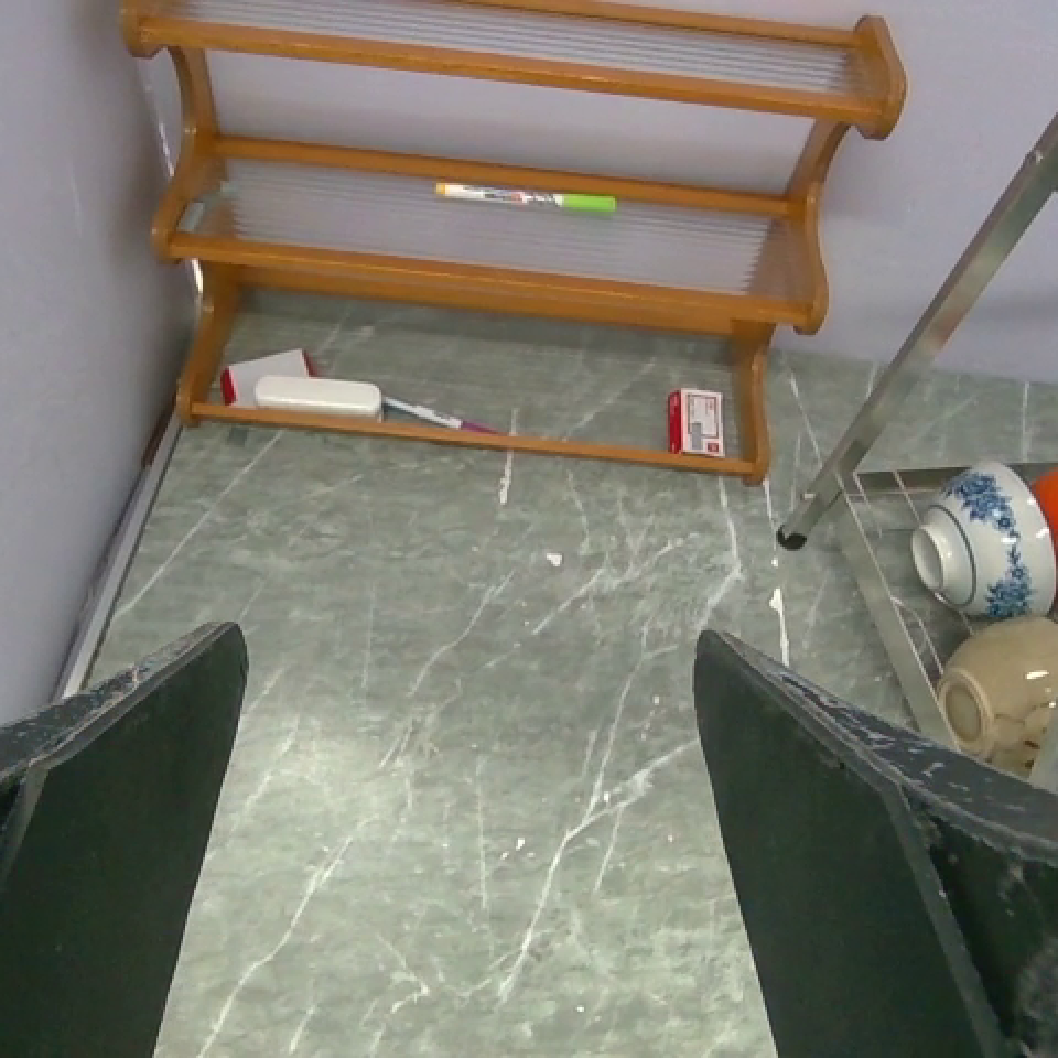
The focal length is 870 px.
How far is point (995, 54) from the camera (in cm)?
59.8
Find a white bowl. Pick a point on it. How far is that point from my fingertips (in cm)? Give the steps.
Where the fingertips would meet: pixel (480, 644), depth ≈ 14.9 cm
White bowl: pixel (984, 549), depth ≈ 56.2 cm
Ahead = object depth - fingertip depth = 56.2 - 14.9 = 41.3 cm
Right of the fingertips ≈ 33.4 cm
Down from the fingertips ≈ -0.9 cm
Distance = √(ahead² + right² + down²) = √(41.3² + 33.4² + (-0.9)²) = 53.1 cm
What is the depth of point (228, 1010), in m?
0.502
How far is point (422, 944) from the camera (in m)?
0.528
